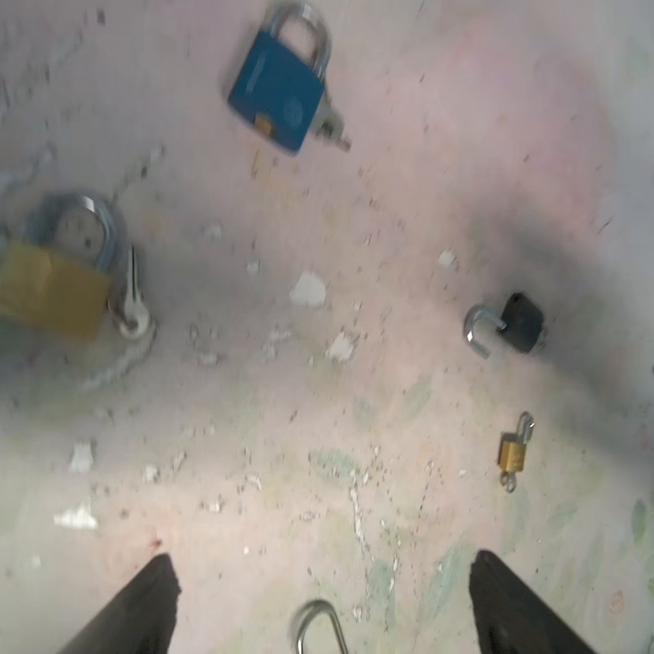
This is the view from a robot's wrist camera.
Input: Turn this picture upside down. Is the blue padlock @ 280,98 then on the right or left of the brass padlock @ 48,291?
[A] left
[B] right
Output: [A]
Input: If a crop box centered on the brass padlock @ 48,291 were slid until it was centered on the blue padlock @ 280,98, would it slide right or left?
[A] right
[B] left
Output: [A]
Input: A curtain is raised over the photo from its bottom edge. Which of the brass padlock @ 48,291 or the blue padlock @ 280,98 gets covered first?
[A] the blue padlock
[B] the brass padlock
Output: [B]
